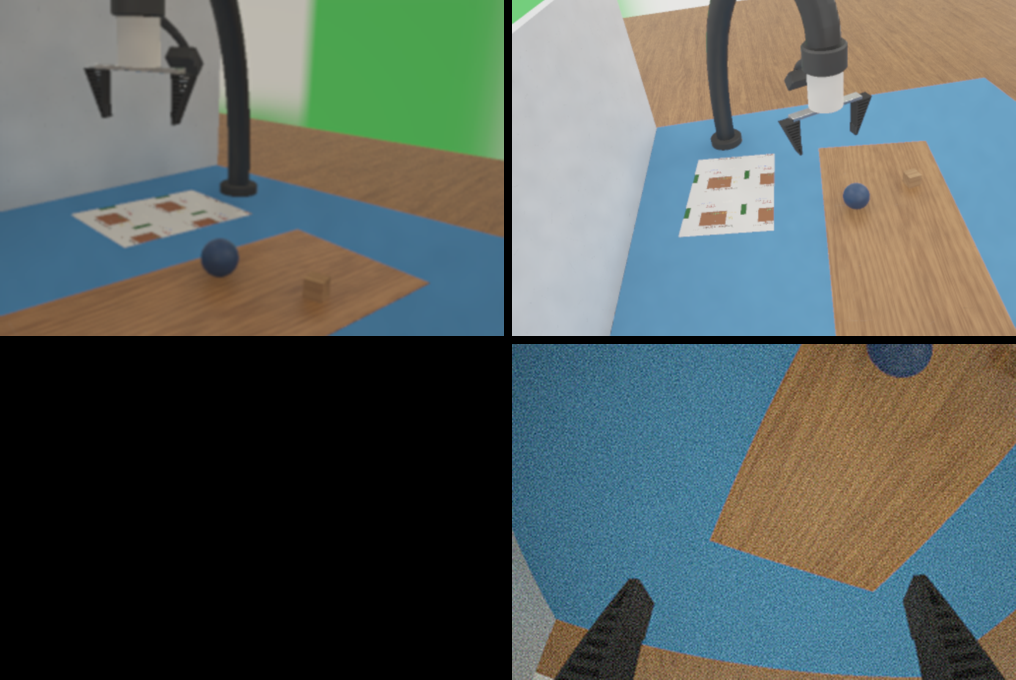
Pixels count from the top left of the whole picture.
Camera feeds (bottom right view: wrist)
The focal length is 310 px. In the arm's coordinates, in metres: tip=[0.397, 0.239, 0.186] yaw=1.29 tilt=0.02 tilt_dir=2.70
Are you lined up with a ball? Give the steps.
Ball: at (899, 346)
Where the gripper would land: (784, 392)
Error right in the image ≈ 0.091 m
Error up in the image ≈ 0.061 m
Image right, in the arm's axes = (cos(yaw), sin(yaw)) = (cos(1.29), sin(1.29)) = (0.277, 0.961)
Image up, in the arm's axes = (-sin(yaw), cos(yaw)) = (-0.961, 0.277)
Move = error right * image right + error up * image up = 0.091 * (0.277, 0.961) + 0.061 * (-0.961, 0.277) = (-0.033, 0.104) m
Goal = tip + move = (0.397, 0.239) + (-0.033, 0.104) = (0.364, 0.343) m
Distance to move = sqrt((-0.033)^2 + 0.104^2) = 0.109 m
Lined up (within 0.02 m)? 0.109 >= 0.02, so no
